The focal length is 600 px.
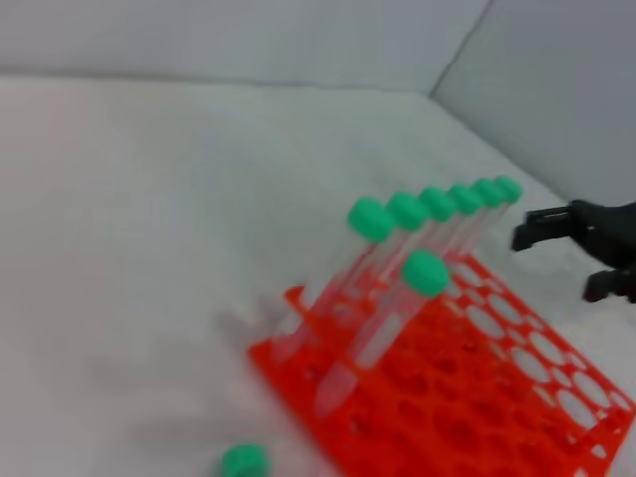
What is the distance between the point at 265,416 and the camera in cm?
30.4

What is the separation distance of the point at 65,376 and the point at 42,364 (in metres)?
0.011

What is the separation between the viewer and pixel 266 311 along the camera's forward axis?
14.46 inches

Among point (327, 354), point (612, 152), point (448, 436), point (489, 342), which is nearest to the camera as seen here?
point (448, 436)

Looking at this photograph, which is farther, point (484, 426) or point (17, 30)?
point (17, 30)

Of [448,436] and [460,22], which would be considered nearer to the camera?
[448,436]

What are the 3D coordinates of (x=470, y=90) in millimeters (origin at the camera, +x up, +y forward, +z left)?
(238, 963, -252)

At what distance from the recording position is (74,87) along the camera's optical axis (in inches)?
17.82

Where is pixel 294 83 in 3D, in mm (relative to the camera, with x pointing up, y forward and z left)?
(182, 703, 19)

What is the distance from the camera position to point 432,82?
0.977 meters

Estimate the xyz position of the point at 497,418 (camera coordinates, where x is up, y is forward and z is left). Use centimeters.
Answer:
(-9.7, 33.3, -10.1)

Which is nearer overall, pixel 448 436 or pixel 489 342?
pixel 448 436

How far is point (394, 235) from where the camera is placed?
0.304m

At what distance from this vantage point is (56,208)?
1.128 ft

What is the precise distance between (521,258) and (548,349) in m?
0.220

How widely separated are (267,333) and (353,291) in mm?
62

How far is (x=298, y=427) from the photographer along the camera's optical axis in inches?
12.22

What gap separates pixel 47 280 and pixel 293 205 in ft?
0.729

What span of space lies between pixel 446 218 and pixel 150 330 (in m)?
0.169

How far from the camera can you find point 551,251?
70.8 cm

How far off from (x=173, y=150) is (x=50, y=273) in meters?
0.175

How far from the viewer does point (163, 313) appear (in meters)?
0.323

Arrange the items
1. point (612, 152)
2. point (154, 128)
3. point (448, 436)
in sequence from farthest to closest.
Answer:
point (612, 152) → point (154, 128) → point (448, 436)
